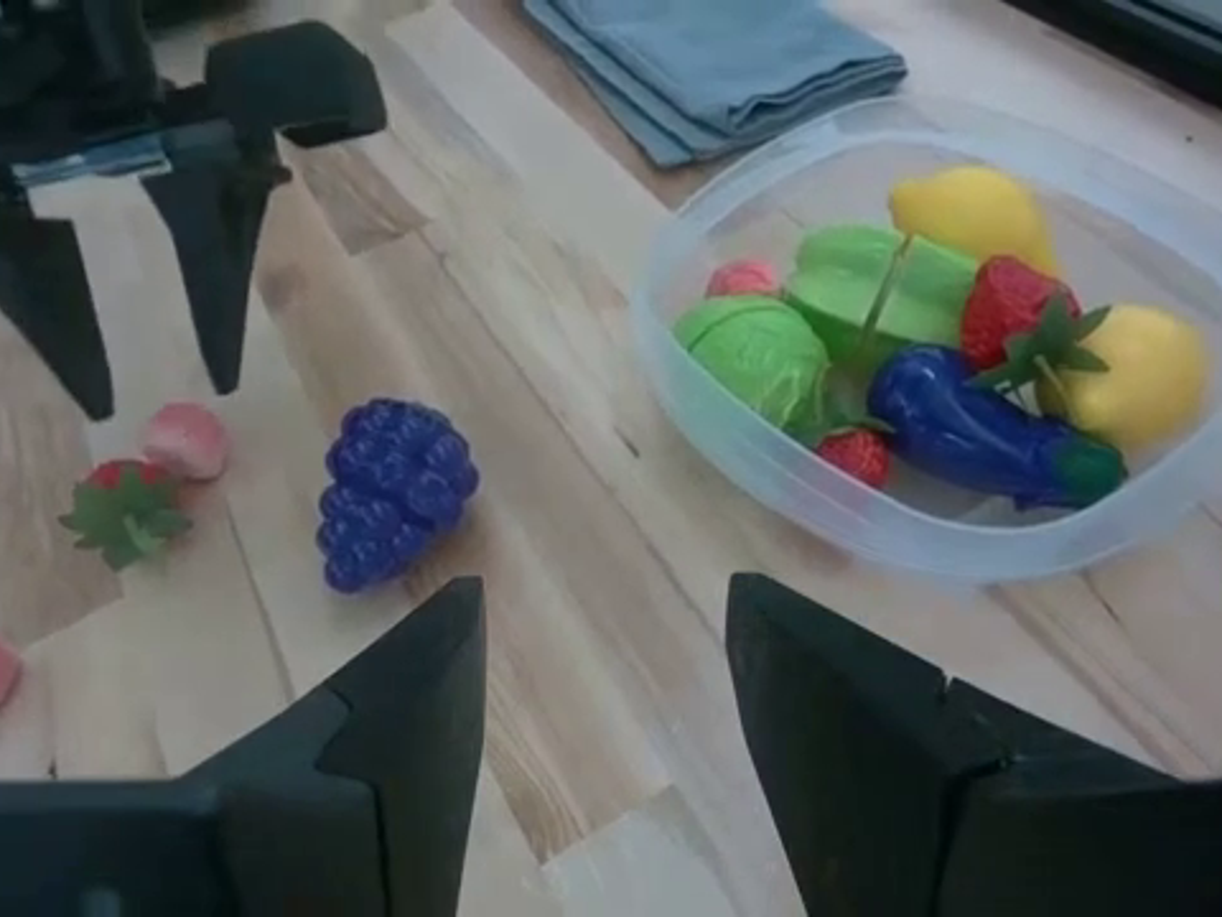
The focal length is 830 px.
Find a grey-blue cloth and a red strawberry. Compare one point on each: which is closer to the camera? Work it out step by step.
Grey-blue cloth: at (711, 72), depth ≈ 39.9 cm
Red strawberry: at (864, 457), depth ≈ 24.3 cm
Depths: 24.3 < 39.9
Closer: red strawberry
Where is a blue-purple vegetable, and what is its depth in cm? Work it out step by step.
Pixel: (1011, 454)
Edge pixels: (963, 485), (1014, 403)
Size in the image = √((1014 − 963)² + (485 − 403)²) = 97 px
Physical size ≈ 2.8 cm
Distance = focal length × physical size ÷ size in the image = 830 × 2.8 ÷ 97 = 24.0 cm
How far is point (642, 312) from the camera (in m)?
0.273
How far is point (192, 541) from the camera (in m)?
0.298
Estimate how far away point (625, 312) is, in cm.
33.5
